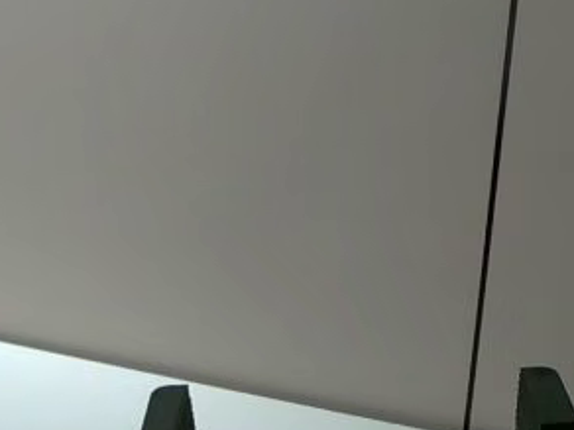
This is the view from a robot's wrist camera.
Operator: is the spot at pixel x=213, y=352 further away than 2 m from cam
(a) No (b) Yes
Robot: a
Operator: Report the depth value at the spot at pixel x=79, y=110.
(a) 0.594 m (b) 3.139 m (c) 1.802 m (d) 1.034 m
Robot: a
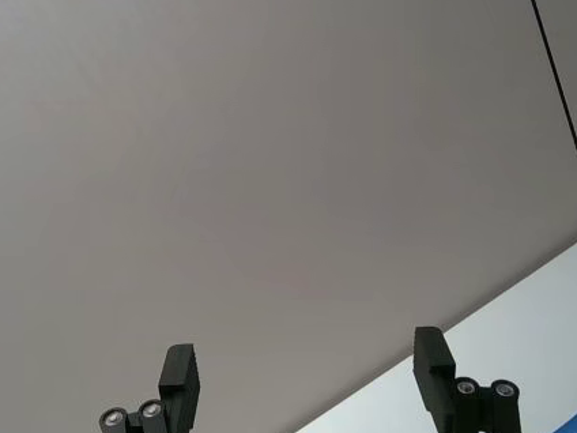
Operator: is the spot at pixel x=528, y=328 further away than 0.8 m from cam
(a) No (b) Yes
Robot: a
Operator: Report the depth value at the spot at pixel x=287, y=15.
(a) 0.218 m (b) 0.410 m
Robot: b
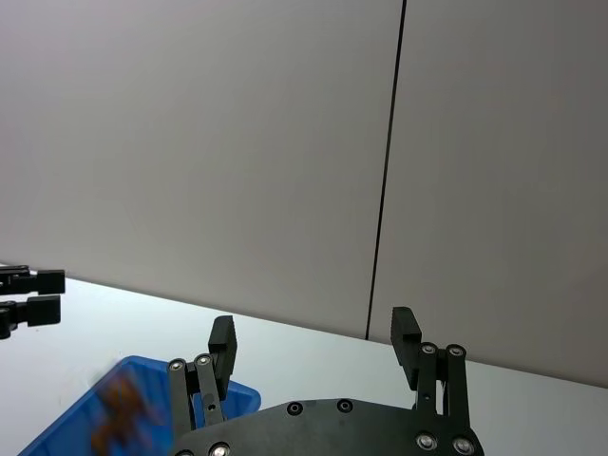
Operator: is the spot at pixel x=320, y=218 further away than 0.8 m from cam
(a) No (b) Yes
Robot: a
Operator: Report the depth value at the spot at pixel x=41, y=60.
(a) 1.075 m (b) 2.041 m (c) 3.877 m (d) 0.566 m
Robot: d
